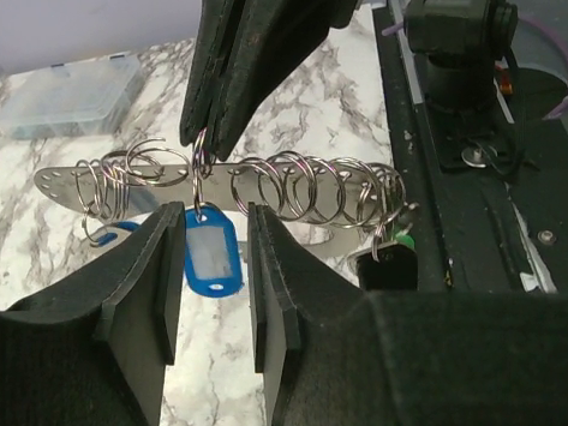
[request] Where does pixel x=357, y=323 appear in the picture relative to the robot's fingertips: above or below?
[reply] below
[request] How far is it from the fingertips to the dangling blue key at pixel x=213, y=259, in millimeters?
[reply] 20 millimeters
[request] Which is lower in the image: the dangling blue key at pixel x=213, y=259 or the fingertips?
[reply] the dangling blue key at pixel x=213, y=259
